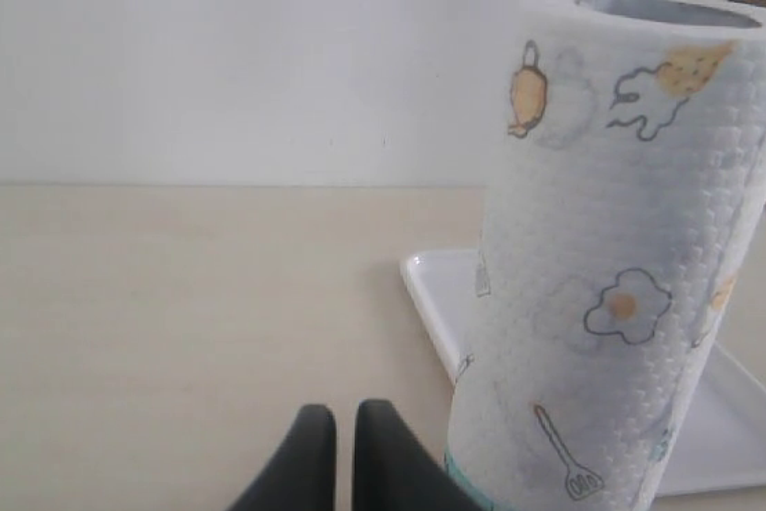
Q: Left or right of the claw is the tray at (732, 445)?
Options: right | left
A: right
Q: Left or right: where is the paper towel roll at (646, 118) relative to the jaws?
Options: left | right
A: right
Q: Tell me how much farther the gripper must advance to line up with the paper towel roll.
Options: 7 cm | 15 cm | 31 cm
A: 7 cm
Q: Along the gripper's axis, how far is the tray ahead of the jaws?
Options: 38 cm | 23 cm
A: 23 cm
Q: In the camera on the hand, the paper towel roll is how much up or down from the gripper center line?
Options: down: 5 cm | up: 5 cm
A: up: 5 cm
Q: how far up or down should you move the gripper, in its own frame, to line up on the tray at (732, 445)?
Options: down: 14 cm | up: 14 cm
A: down: 14 cm
